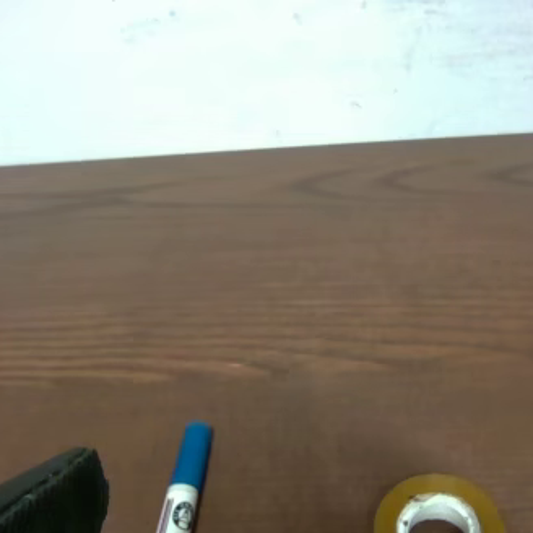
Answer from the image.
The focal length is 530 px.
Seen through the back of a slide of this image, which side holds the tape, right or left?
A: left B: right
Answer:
A
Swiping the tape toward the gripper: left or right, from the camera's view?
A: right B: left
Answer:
B
